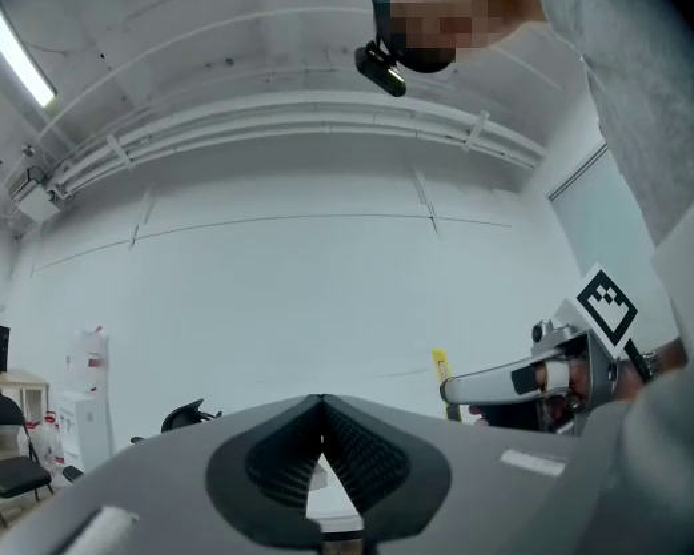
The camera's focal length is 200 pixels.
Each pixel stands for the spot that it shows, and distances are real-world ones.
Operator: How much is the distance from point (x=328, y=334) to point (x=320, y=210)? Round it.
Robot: 3 ft
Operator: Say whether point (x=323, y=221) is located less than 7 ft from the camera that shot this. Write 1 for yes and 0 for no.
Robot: 1
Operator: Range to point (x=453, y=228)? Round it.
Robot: 5 ft
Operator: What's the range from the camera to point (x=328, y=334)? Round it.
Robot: 4 ft
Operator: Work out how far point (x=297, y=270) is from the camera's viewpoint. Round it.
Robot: 4 ft
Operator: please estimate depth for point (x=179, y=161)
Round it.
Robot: 5 ft
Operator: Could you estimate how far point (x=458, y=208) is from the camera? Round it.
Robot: 6 ft
